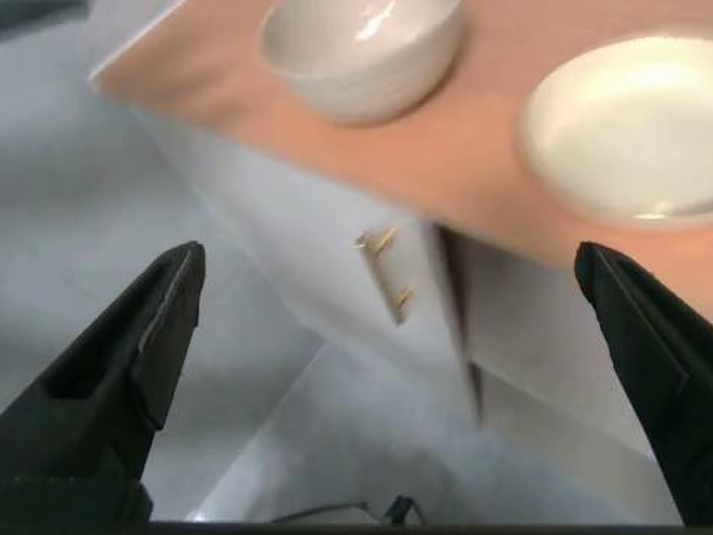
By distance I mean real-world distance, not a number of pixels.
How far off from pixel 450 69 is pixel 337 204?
5.62 inches

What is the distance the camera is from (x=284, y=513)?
1.012 metres

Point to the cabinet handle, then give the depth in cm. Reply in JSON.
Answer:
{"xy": [379, 275], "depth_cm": 43.8}

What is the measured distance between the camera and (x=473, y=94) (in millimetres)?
367

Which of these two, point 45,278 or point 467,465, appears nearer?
point 45,278

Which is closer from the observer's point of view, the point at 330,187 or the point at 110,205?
the point at 330,187

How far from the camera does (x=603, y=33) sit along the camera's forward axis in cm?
37.5

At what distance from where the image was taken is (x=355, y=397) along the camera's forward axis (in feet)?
3.525

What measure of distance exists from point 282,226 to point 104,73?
0.855ft

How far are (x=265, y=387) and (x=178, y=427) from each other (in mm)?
199

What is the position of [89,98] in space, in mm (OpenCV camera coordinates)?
(-309, -195, 560)

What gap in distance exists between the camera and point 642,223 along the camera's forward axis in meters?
0.258

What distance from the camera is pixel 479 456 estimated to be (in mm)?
935

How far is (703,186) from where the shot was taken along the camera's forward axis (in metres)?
0.272

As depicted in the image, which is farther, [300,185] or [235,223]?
[235,223]

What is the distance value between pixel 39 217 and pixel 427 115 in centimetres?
48.4

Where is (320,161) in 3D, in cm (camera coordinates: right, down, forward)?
(-2.7, -8.0, 36.5)

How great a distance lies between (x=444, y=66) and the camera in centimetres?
34.3
